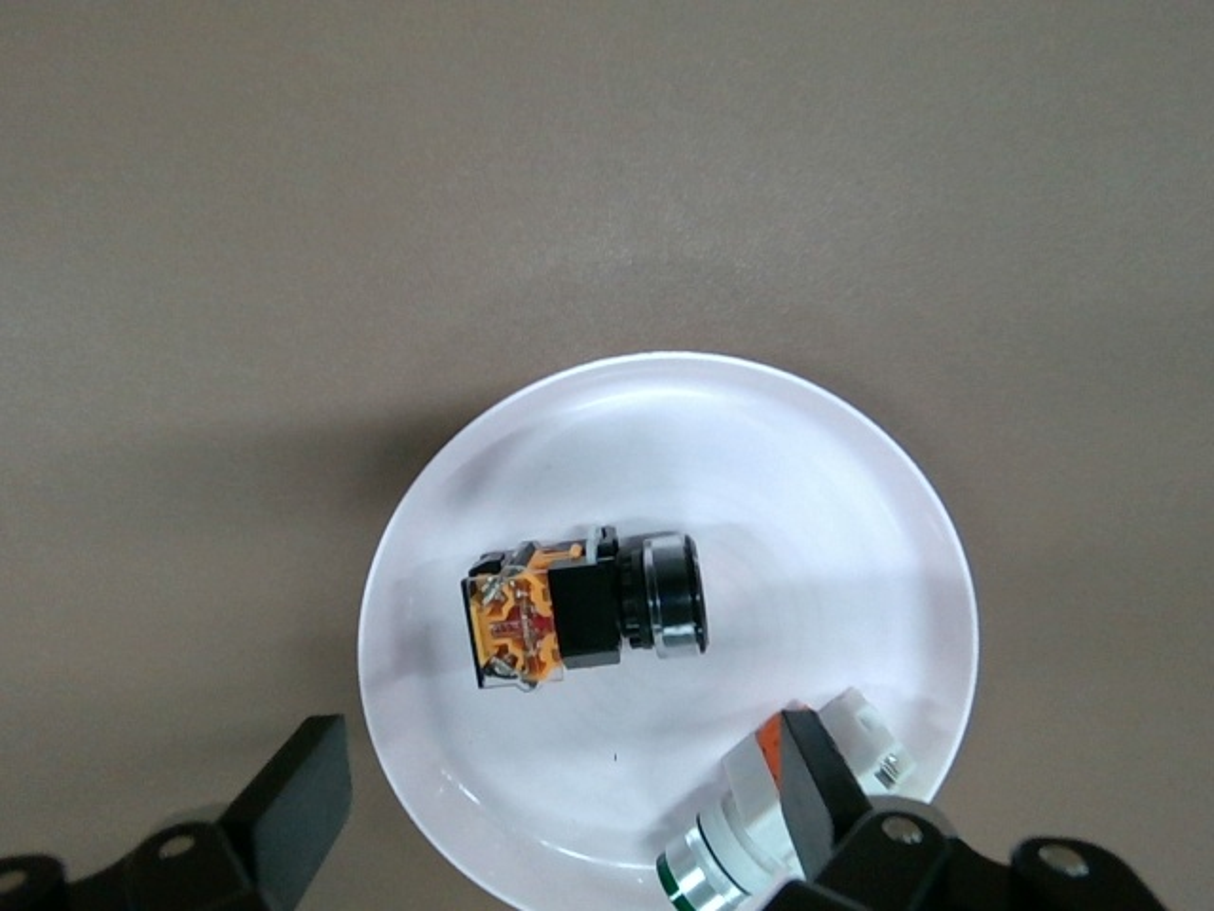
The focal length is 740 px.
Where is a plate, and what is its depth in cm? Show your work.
Position in the image: (554, 788)
Edges: (373, 740), (940, 503)
Span in the image = √((940 - 373)² + (740 - 503)²) = 615 px
Real span ≈ 18.5 cm
Depth = focal length · real span / span in the image = 740 · 18.5 / 615 = 22.3 cm
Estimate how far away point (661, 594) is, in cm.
20.5
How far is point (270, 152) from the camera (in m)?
0.215
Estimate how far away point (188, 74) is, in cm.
21.1
